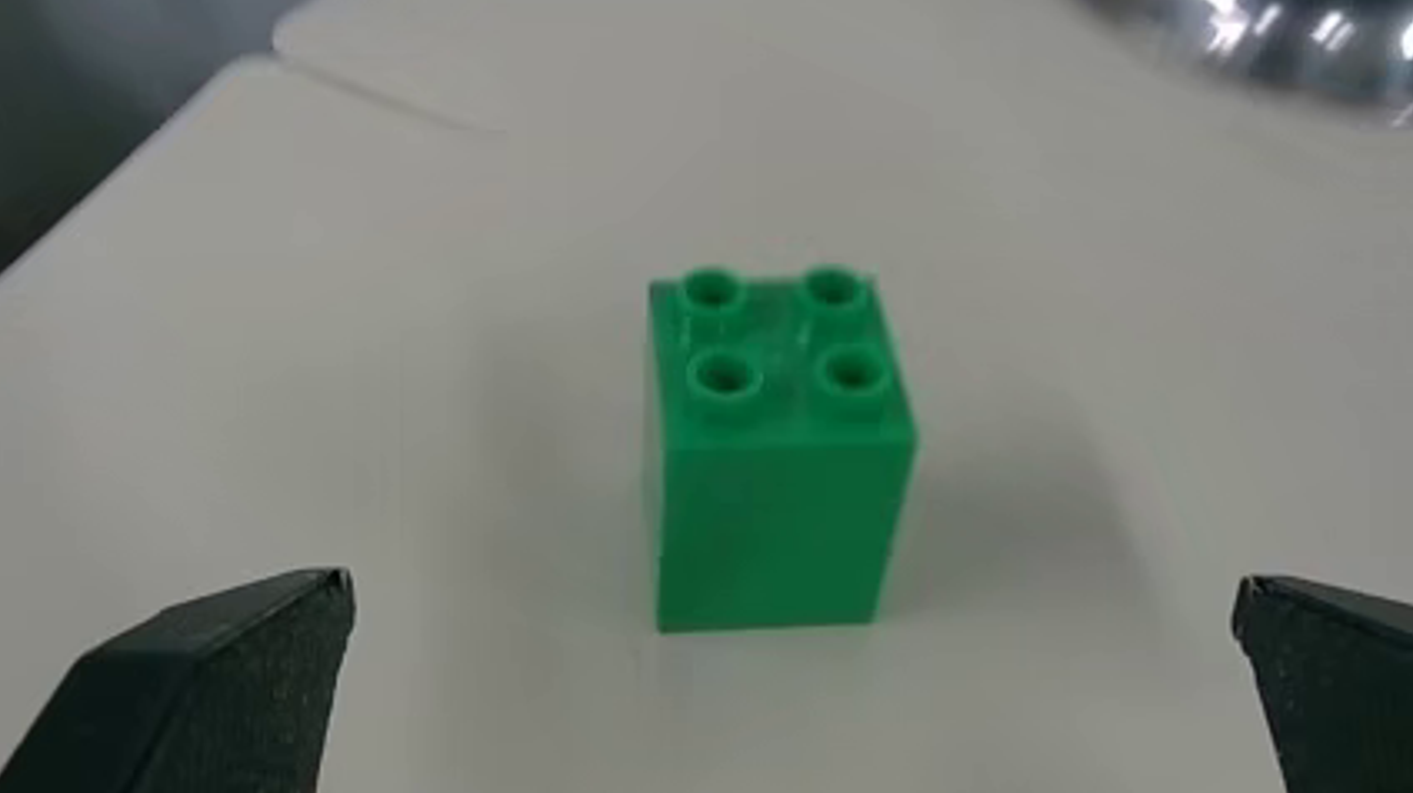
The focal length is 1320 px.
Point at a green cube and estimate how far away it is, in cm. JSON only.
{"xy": [778, 444], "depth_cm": 16.0}
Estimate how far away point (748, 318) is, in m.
0.17
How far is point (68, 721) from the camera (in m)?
0.07
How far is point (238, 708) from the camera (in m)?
0.08
